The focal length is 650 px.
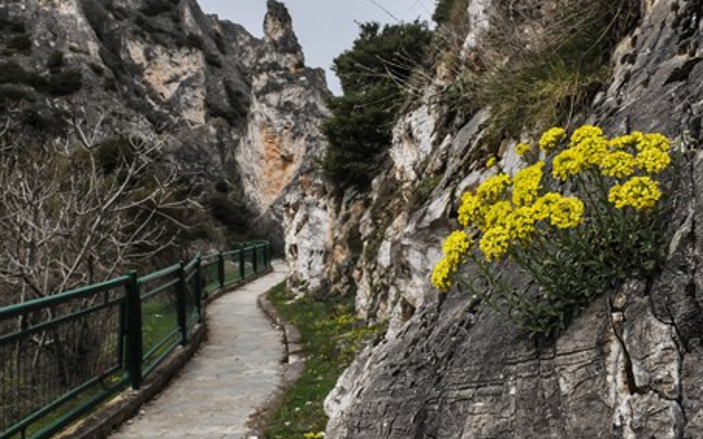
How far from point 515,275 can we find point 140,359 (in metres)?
4.93

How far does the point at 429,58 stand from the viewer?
9.63 meters

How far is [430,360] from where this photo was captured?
135 inches

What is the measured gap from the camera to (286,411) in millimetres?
6439

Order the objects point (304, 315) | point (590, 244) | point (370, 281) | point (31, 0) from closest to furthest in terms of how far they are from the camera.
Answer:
point (590, 244), point (370, 281), point (304, 315), point (31, 0)

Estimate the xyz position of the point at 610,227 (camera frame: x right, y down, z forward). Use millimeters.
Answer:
(1065, 28, 2718)

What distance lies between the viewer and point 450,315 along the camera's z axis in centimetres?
363

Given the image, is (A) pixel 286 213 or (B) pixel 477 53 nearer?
(B) pixel 477 53

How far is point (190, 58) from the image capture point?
54.2 metres

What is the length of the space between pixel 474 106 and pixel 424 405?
4233 millimetres

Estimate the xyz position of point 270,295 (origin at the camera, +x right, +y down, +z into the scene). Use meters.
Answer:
(-2.25, 2.09, 18.26)

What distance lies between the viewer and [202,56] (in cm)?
5507

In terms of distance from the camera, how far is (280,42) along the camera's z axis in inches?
1995

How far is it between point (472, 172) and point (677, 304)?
3.25 meters

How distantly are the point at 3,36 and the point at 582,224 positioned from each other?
48.0m

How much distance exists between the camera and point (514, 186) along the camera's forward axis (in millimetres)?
2874

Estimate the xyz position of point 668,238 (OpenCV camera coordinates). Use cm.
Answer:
(129, 7, 270)

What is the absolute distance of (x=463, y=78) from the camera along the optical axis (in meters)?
6.82

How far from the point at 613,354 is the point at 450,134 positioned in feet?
16.7

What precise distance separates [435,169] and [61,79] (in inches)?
1568

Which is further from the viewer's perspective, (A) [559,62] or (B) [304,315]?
(B) [304,315]

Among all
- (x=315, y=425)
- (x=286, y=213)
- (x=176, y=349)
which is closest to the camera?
(x=315, y=425)
